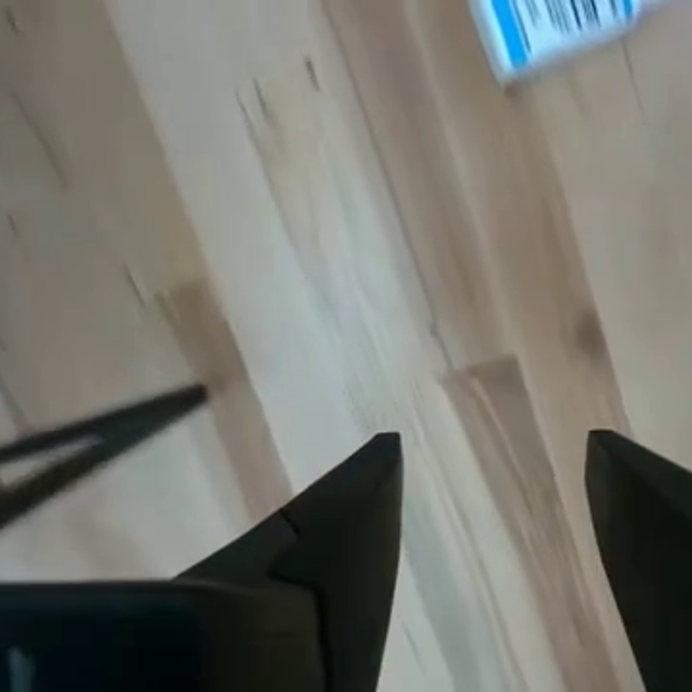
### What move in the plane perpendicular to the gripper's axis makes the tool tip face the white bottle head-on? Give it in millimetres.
Right 29 mm, up 92 mm.

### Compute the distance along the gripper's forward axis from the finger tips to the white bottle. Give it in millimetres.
About 179 mm.

